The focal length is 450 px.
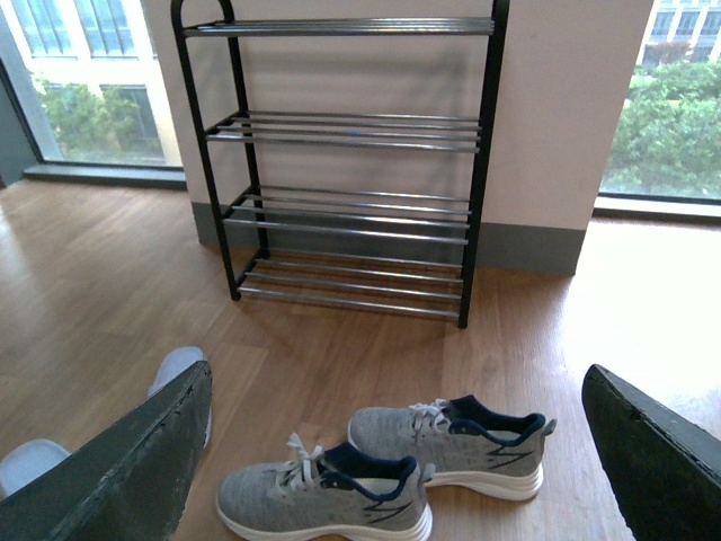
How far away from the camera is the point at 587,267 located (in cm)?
107.7

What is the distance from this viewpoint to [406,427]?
0.597 metres

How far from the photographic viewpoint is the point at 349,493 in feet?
1.706

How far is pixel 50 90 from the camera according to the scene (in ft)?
5.454

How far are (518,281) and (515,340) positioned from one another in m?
0.216

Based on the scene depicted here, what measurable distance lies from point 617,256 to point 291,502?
99.0 centimetres

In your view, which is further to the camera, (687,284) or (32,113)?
(32,113)

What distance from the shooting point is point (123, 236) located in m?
1.261

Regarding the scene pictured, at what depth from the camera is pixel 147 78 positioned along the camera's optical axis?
5.152 ft

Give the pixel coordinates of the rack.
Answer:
[350, 232]

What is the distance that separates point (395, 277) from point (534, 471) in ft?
1.815

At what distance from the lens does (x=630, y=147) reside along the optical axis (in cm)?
134.5

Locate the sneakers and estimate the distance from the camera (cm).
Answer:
(327, 490), 52.1 cm

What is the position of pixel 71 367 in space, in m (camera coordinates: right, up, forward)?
(-0.537, -0.171, 0.825)

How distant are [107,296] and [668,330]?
46.82 inches

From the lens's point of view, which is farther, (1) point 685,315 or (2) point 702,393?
(1) point 685,315

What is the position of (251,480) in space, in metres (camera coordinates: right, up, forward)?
(-0.138, -0.260, 0.567)

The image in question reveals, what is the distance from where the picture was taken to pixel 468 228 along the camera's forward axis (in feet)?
2.627
